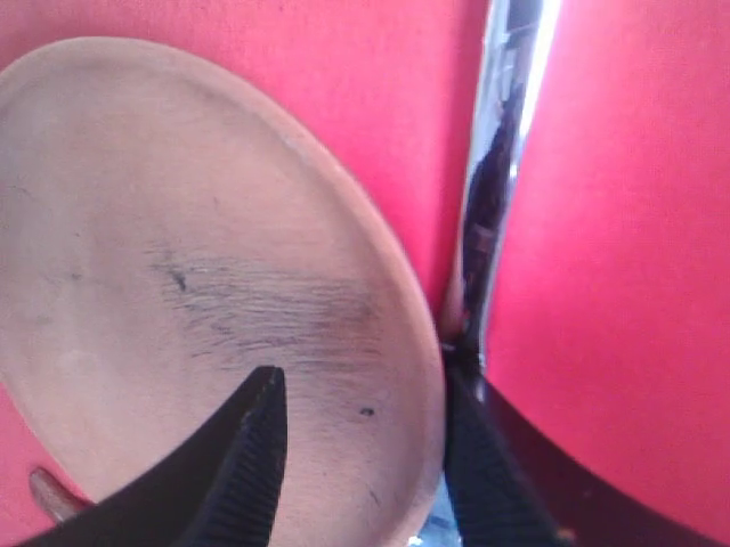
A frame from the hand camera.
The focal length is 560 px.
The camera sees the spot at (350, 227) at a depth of 11.2 centimeters.
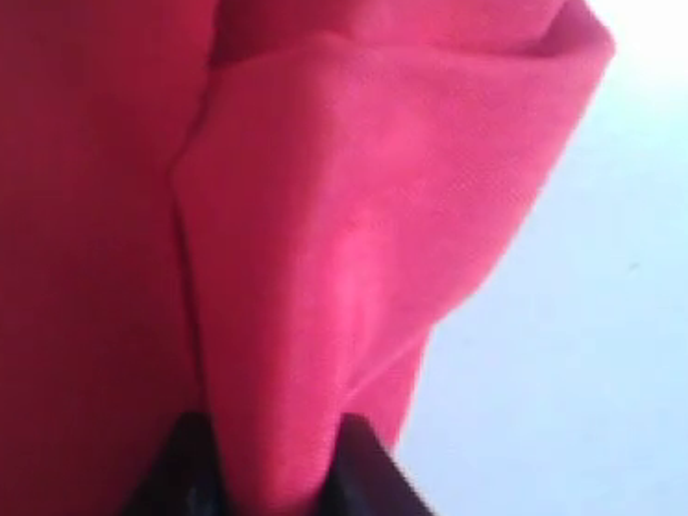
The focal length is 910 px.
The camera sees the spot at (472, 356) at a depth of 21.0 centimeters.
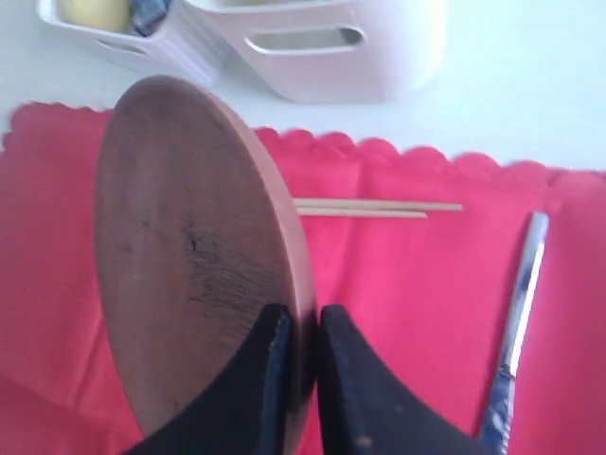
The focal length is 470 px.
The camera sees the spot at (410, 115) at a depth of 37.8 centimeters.
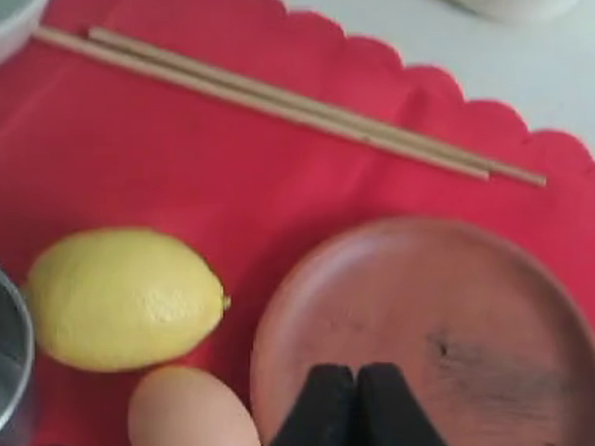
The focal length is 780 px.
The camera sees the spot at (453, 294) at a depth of 34.2 centimeters.
